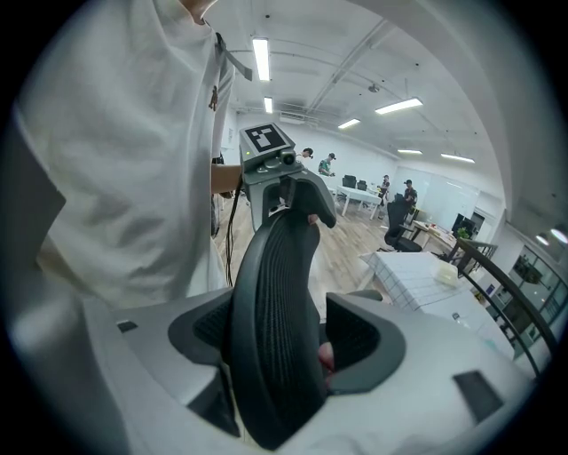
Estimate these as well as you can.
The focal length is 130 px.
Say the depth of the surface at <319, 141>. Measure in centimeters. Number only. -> 518.7
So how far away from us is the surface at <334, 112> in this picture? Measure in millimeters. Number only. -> 4250
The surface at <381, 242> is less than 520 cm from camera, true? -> yes
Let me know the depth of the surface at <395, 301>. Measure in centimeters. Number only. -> 59.1
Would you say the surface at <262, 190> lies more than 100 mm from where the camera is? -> yes
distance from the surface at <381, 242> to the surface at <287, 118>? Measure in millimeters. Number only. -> 5528
